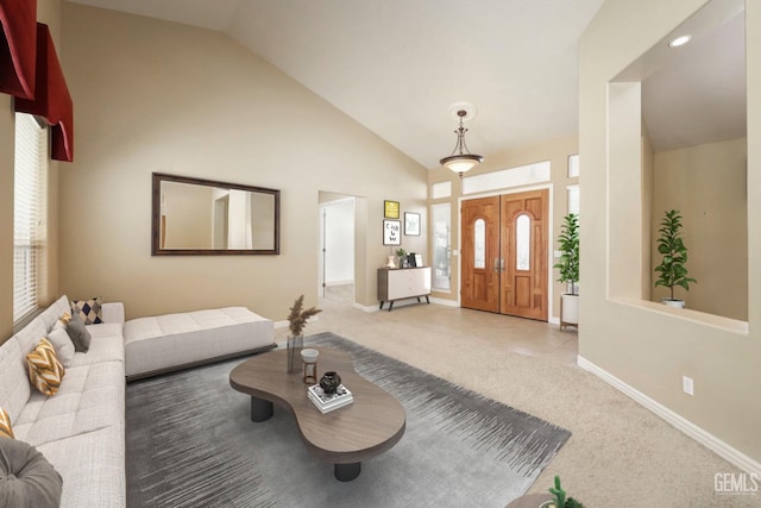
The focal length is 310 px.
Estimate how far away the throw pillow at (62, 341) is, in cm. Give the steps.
Edge pixels: (52, 326), (72, 362)
Physical size ≈ 28.9 cm
Size in the image = √((72 − 52)² + (362 − 326)²) = 41 px
Distance from the camera = focal length × physical size ÷ size in the image = 310 × 28.9 ÷ 41 = 218.5 cm
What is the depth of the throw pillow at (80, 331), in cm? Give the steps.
Edge pixels: (71, 316), (87, 352)
Physical size ≈ 30.6 cm
Size in the image = √((87 − 71)² + (352 − 316)²) = 39 px
Distance from the camera = focal length × physical size ÷ size in the image = 310 × 30.6 ÷ 39 = 243.2 cm
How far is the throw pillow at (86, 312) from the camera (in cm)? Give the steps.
Edge pixels: (71, 308), (102, 308)
Physical size ≈ 32.0 cm
Size in the image = 102 − 71 = 31 px
Distance from the camera = focal length × physical size ÷ size in the image = 310 × 32.0 ÷ 31 = 320.0 cm
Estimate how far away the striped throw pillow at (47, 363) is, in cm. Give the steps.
Edge pixels: (33, 347), (56, 393)
Physical size ≈ 29.8 cm
Size in the image = √((56 − 33)² + (393 − 347)²) = 51 px
Distance from the camera = focal length × physical size ÷ size in the image = 310 × 29.8 ÷ 51 = 181.1 cm
